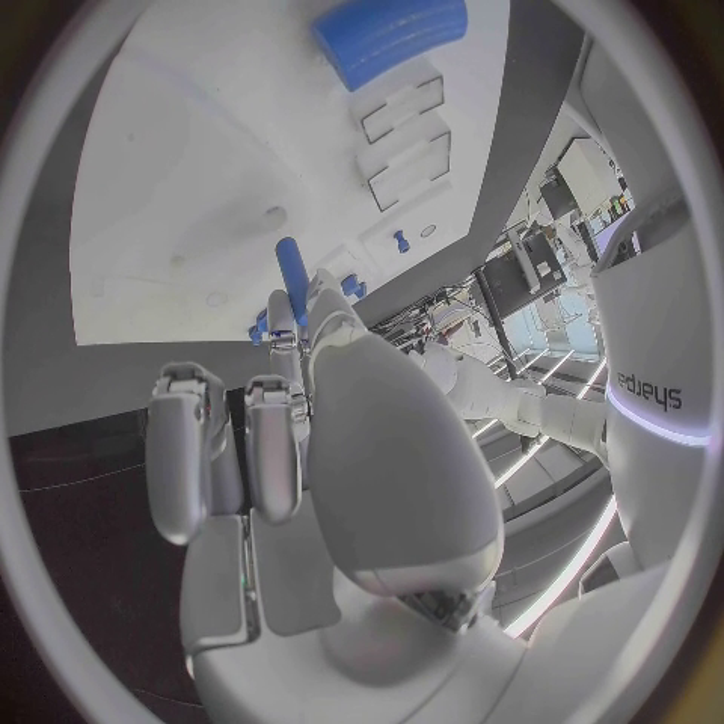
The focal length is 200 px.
- point (311, 196) observed depth (centimetres): 13
- Distance (point (367, 219), point (201, 193)) (centimetres): 14
- point (201, 193) distance from viewpoint (centimetres): 9
- point (518, 278)/point (392, 222) farther from lens: point (518, 278)
- point (367, 219) depth value (centimetres): 18
